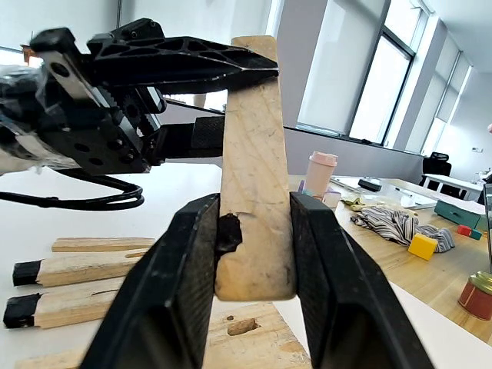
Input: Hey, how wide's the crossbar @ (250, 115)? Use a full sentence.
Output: A grasp on the crossbar @ (250, 115) requires a jaw opening of about 2.8 centimeters.
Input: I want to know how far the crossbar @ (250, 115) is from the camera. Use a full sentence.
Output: In this image, the depth of the crossbar @ (250, 115) is roughly 11.8 centimeters.
